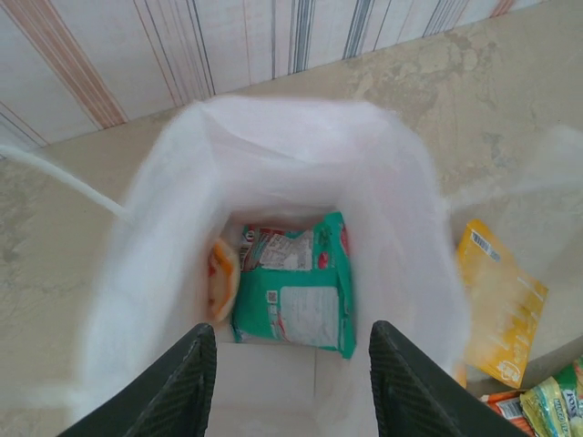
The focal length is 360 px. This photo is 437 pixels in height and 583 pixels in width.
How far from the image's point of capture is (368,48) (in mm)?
528

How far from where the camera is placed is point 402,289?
0.210 m

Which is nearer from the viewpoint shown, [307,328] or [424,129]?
[307,328]

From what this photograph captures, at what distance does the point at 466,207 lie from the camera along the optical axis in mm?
464

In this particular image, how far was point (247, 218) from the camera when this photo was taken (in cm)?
36.1

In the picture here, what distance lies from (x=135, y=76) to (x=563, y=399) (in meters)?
0.590

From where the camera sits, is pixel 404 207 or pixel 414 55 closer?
pixel 404 207

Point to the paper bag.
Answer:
[136, 273]

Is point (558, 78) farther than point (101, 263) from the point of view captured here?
Yes

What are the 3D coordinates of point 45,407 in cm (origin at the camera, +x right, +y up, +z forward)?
(-25.4, -20.0, 36.8)

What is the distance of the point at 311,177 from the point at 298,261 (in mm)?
112

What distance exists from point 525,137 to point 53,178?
0.644 metres

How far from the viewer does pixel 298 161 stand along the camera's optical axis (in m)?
0.240

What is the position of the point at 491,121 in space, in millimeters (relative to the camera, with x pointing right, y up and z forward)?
(294, 136, 507)

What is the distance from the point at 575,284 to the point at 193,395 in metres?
0.526

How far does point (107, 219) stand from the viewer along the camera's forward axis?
434 millimetres

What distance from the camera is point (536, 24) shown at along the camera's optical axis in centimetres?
57.0

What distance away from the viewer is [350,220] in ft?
1.002
